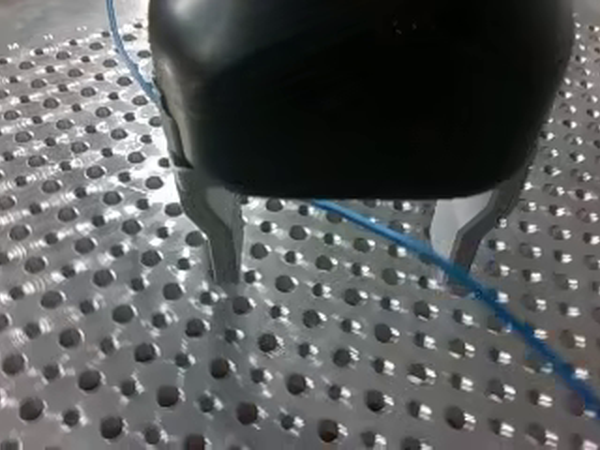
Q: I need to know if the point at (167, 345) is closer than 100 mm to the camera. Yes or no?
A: no
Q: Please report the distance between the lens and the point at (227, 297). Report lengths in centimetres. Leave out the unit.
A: 22.4
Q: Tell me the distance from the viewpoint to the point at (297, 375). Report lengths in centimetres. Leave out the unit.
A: 20.3
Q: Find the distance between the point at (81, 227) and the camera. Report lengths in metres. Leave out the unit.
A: 0.243
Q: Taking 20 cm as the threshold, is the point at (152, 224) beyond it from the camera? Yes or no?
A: yes
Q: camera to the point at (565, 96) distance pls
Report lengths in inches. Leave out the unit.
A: 13.1
